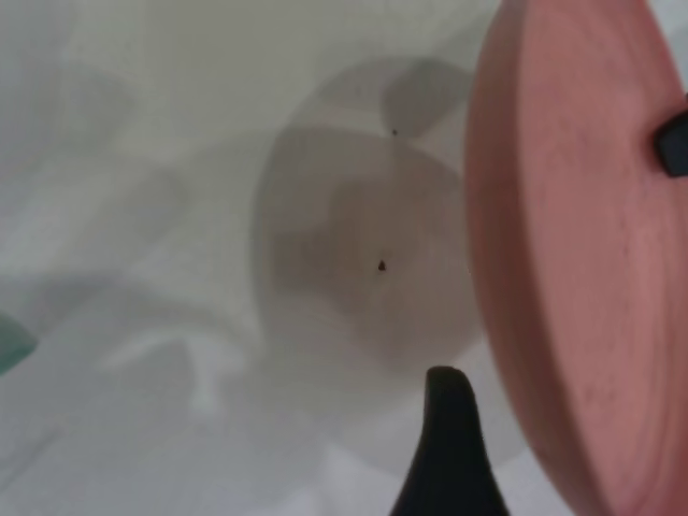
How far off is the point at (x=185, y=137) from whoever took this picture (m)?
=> 0.268 m
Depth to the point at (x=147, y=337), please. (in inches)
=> 10.0 in
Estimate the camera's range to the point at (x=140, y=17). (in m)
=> 0.265 m
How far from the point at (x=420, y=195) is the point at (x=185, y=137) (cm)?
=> 11.4 cm
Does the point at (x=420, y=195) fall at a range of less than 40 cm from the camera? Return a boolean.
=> true
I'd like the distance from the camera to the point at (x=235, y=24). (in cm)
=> 28.2 cm
